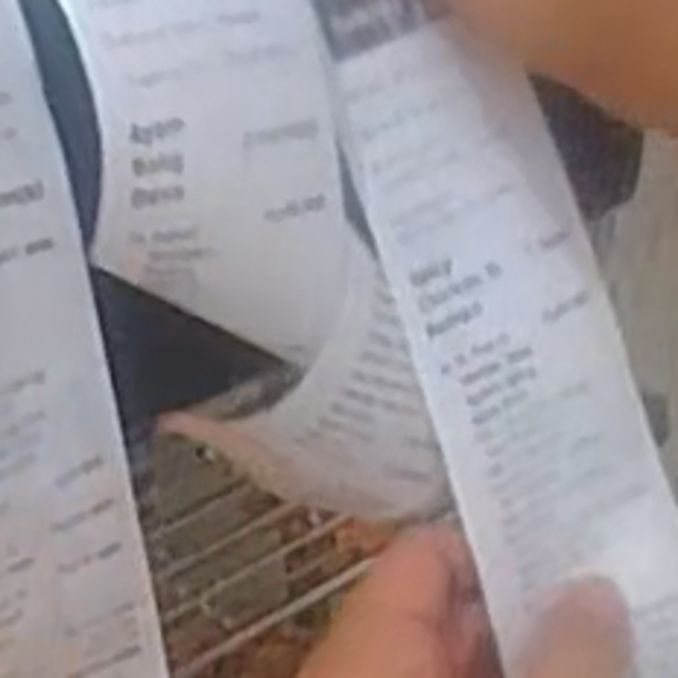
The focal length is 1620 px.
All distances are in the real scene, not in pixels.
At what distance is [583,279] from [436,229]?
0.04 m

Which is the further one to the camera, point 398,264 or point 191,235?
point 398,264

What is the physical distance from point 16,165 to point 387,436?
101 millimetres

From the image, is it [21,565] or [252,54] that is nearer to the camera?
[252,54]

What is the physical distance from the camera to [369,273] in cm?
33.8

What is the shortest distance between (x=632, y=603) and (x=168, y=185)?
0.523ft

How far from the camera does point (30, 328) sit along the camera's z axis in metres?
0.33

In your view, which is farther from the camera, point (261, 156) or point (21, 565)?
point (21, 565)

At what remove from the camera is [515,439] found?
0.37m

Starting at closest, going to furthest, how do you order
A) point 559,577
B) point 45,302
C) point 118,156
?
point 118,156
point 45,302
point 559,577

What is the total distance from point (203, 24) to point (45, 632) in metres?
0.15

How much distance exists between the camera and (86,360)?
0.34m

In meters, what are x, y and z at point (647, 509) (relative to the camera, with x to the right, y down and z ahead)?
(0.073, 0.040, 0.381)

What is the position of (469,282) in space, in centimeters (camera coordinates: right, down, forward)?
(2.8, -1.2, 35.6)

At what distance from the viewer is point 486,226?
0.36 metres

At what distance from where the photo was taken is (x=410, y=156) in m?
0.35

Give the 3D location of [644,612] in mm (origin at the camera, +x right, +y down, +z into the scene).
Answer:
(73, 65, 384)

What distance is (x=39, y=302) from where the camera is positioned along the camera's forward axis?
13.01 inches

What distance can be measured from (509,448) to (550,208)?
0.05 metres

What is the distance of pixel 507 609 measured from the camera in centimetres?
37.5

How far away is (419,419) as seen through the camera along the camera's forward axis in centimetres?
35.5

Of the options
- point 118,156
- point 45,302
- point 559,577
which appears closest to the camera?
point 118,156
